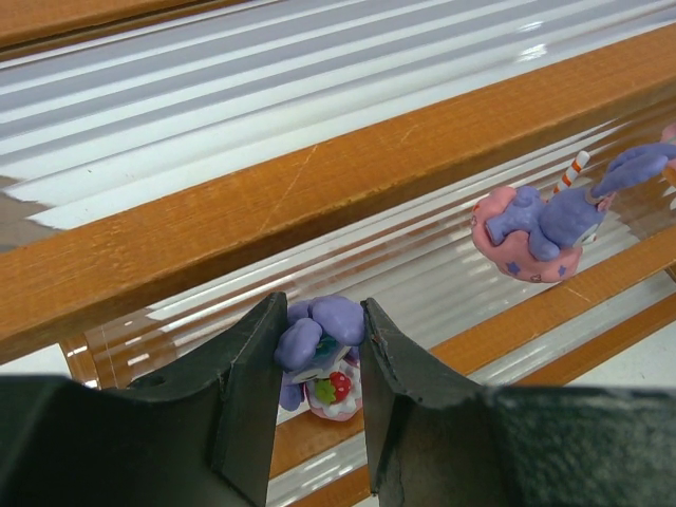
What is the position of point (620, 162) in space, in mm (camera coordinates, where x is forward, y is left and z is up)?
(177, -123, 41)

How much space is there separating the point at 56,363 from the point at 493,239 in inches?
14.15

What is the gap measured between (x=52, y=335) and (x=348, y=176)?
0.214 feet

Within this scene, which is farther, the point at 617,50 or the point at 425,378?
the point at 617,50

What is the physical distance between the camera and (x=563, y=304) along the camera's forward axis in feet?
0.731

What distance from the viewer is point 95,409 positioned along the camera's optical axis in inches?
1.32

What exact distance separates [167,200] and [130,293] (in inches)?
0.82

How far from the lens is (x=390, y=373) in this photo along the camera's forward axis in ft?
0.266

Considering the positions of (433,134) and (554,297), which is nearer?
(433,134)

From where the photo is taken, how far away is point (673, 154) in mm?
169

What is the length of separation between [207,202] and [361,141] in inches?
1.45

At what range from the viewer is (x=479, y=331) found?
0.213 m

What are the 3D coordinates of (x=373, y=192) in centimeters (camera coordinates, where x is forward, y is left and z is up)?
(8.8, -0.8, 1.4)

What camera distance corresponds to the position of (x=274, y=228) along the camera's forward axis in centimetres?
8.3

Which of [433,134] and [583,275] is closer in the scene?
[433,134]

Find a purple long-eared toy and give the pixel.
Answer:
(321, 343)

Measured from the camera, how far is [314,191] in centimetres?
8.7

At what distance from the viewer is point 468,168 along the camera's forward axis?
0.317 ft
